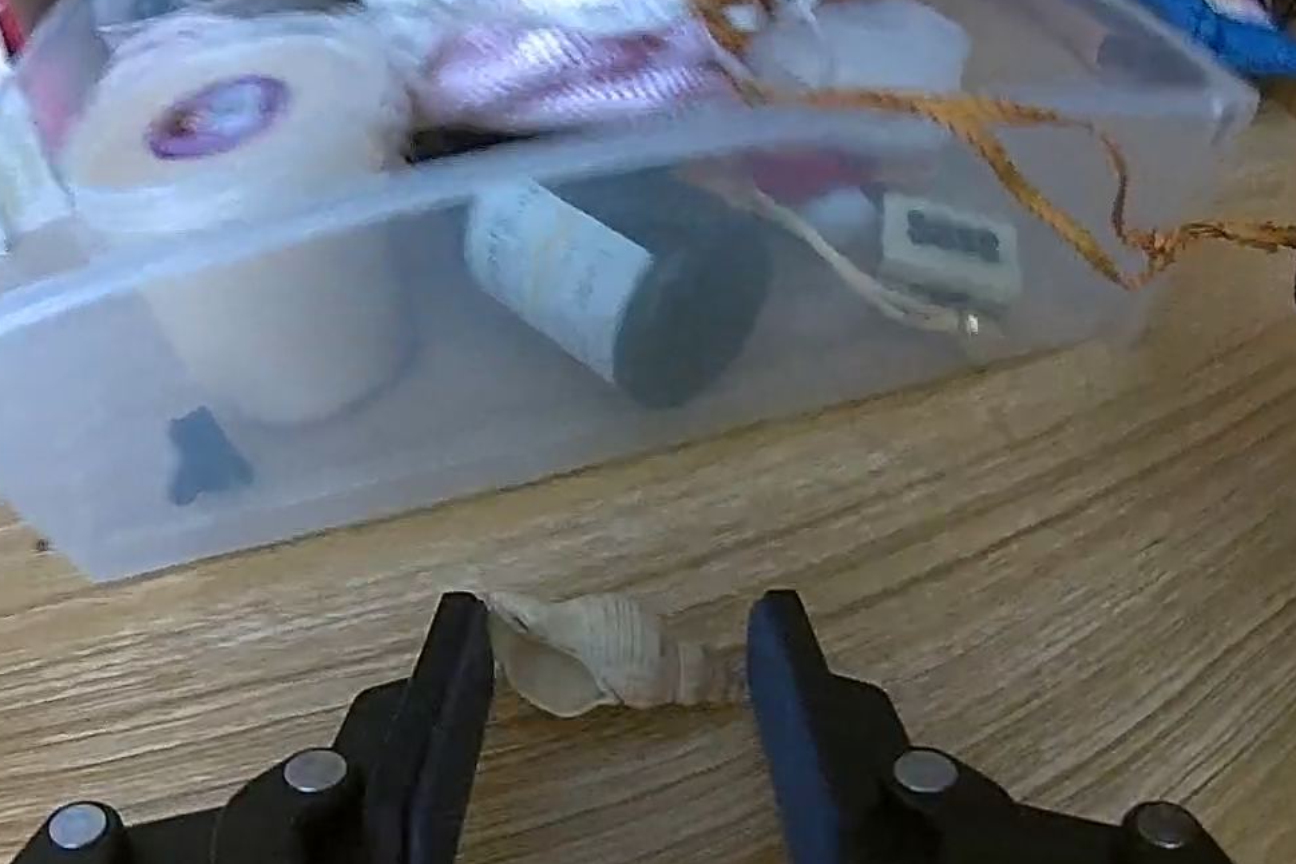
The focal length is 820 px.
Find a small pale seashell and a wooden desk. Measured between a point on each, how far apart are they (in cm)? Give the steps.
Small pale seashell: at (593, 660), depth ≈ 12.8 cm
Wooden desk: at (891, 561), depth ≈ 14.7 cm
Difference across the image ≈ 5.6 cm
Depth difference = 14.7 − 12.8 = 1.9 cm
Distance = √(difference across the image² + depth difference²) = √(5.6² + 1.9²) = 5.9 cm
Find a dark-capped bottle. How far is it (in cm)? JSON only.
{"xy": [611, 288], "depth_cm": 12.1}
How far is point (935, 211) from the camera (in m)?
0.128
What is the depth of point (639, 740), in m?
0.126
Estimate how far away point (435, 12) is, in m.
0.143
